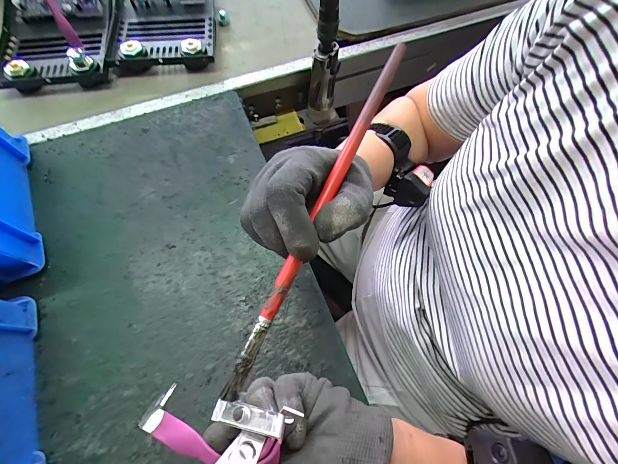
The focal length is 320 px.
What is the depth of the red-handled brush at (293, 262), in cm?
21.4
